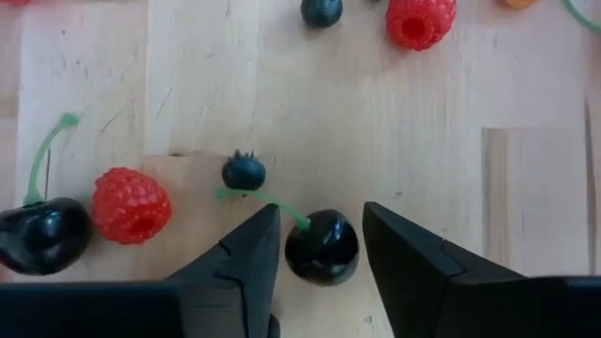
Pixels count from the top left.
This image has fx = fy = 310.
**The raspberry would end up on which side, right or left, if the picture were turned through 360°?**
Left

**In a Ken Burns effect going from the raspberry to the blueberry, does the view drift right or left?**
Right

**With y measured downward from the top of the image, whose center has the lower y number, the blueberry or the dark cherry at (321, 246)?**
The blueberry

